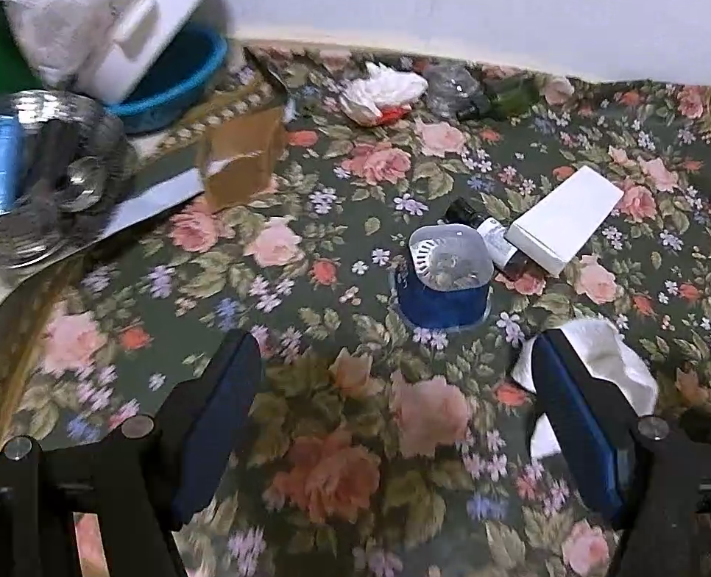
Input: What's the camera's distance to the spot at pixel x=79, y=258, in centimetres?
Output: 31.4 cm.
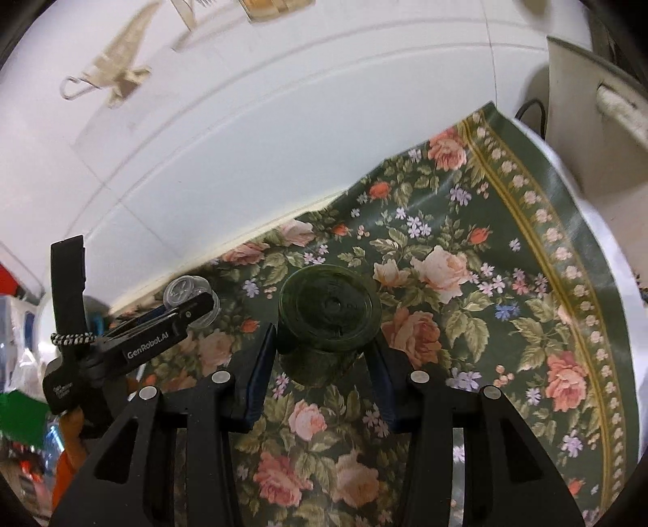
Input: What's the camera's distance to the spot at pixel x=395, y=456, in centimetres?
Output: 13.7 cm.
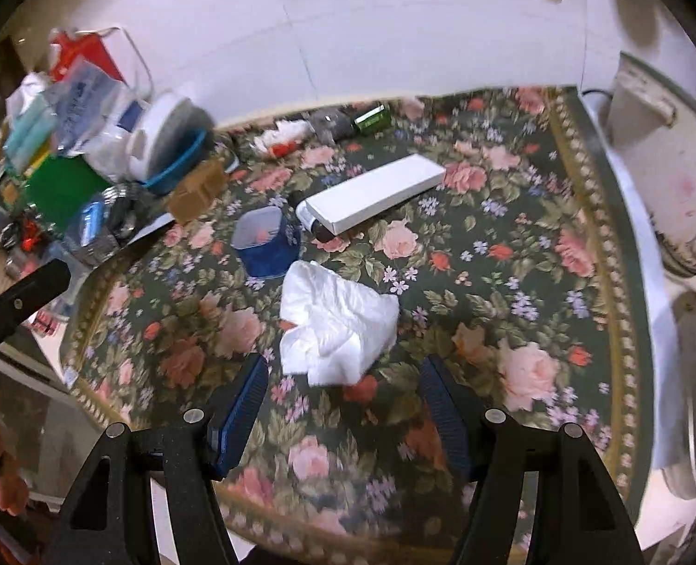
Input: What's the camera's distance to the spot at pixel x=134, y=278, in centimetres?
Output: 33.8 cm.
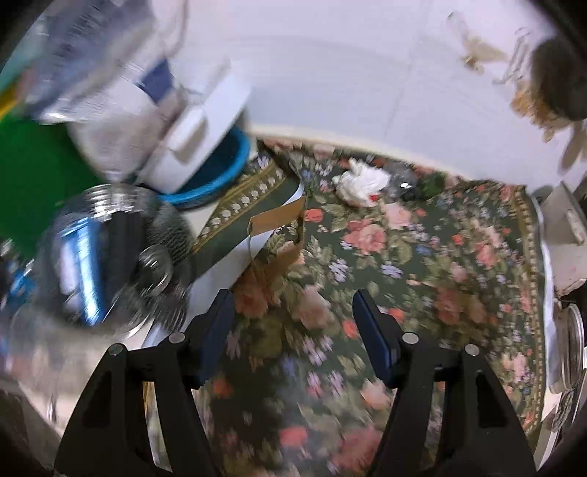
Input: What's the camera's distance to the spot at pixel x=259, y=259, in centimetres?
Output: 25.6 cm.
